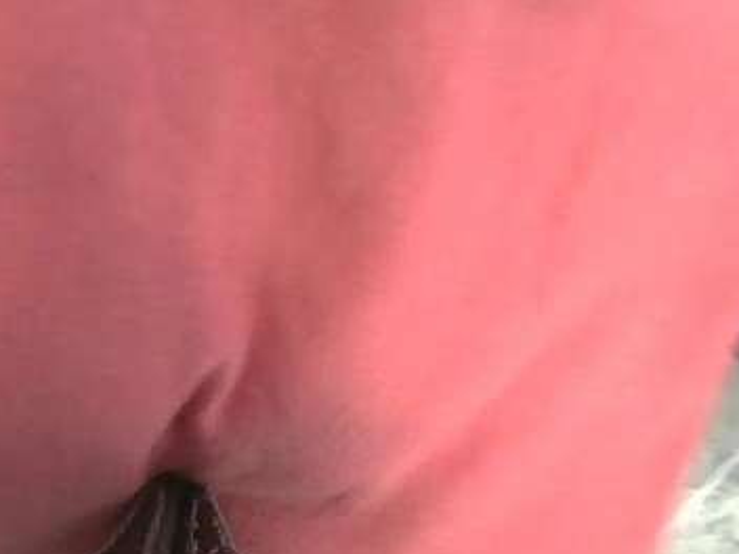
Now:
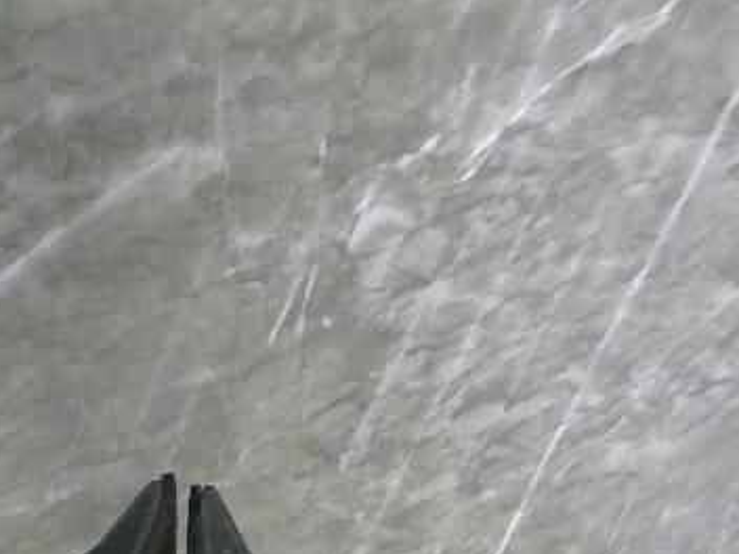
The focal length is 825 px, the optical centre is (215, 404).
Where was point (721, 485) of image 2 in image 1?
out of view
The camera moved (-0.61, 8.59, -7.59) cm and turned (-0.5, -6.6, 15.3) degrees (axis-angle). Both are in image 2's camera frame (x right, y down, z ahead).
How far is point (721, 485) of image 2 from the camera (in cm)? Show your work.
Same point in image 1: out of view, so can't triangulate
Depth ≈ 43.0 cm
